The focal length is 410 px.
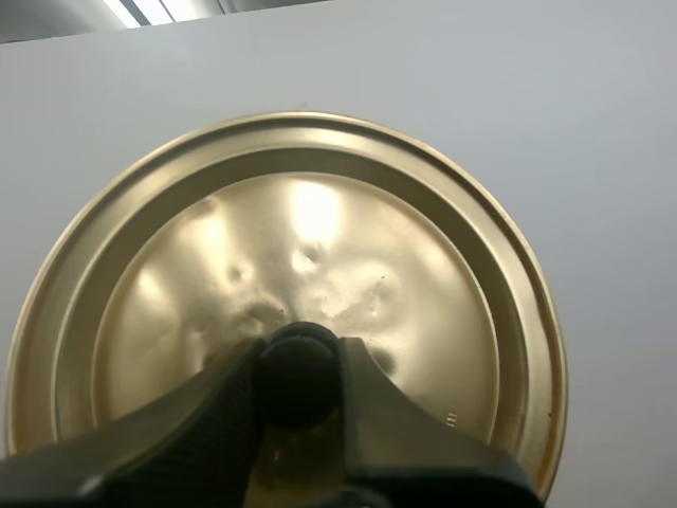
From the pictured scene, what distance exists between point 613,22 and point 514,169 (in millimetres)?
150

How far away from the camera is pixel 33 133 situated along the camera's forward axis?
1.117 feet

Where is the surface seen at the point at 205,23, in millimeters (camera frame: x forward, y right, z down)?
(349, -120, -196)

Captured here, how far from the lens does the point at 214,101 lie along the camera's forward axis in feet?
1.104

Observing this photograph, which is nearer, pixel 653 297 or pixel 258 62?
pixel 653 297

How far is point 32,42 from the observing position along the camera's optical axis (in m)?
0.354

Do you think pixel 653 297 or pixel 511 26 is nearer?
pixel 653 297

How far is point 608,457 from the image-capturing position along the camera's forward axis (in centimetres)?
23.7

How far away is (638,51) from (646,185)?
114 millimetres

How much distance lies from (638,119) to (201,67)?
1.131 feet

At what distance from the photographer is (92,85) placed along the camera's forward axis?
13.59 inches

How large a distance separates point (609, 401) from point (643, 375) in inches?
1.07

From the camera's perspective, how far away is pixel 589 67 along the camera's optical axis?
0.314 m

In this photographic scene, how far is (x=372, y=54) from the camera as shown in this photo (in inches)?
13.03

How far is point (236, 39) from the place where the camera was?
0.344 metres

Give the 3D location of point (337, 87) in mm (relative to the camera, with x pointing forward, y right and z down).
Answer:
(329, -7, -133)

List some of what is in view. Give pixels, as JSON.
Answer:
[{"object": "lid", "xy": [318, 243]}]
